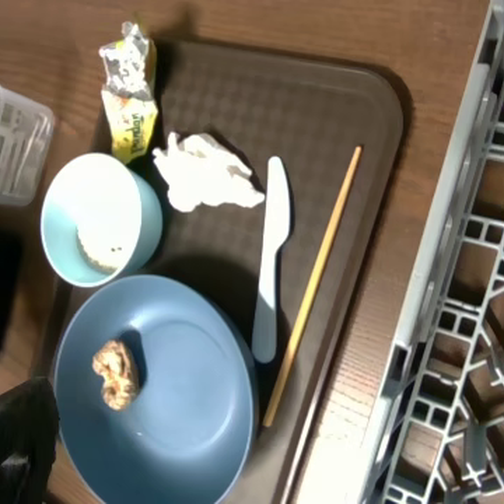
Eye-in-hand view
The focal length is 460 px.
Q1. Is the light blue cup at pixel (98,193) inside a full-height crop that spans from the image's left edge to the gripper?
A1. yes

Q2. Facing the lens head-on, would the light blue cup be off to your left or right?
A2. right

